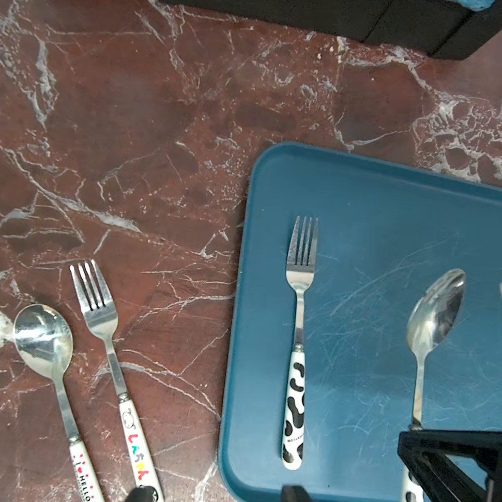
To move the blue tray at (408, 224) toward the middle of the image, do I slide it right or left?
left
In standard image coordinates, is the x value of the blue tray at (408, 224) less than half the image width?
no
